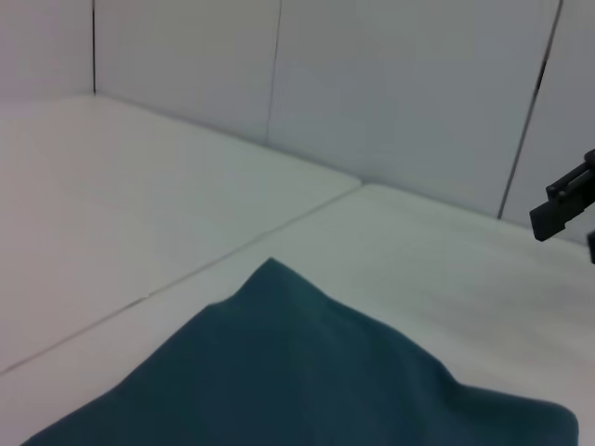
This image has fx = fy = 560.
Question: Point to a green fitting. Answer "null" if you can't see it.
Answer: null

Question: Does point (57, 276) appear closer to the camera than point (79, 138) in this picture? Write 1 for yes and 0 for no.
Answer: 1

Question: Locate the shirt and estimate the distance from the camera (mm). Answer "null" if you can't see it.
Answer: (306, 371), 416 mm

